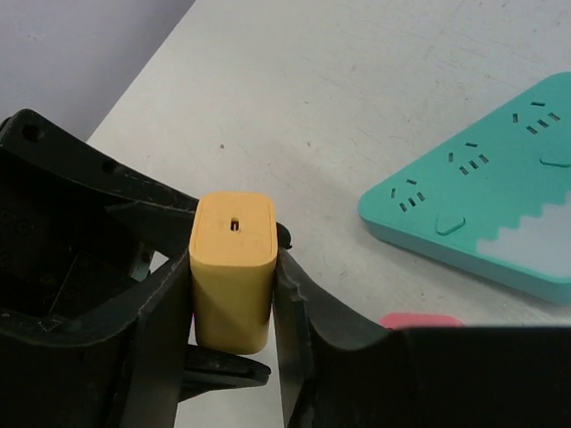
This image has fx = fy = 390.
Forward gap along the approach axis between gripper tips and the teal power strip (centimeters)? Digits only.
6.3
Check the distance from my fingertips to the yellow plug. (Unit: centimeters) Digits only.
2.6
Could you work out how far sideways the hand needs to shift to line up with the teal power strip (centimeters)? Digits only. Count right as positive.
13.8
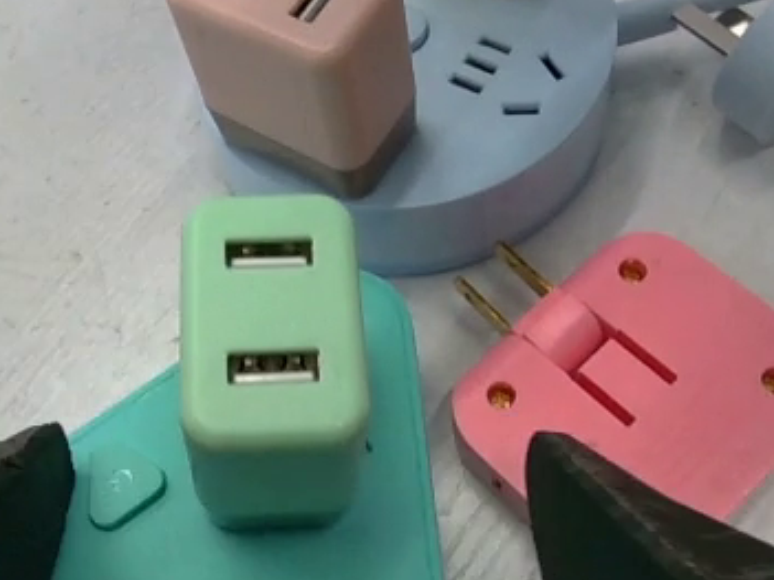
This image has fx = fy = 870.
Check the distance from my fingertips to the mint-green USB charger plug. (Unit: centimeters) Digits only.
3.6
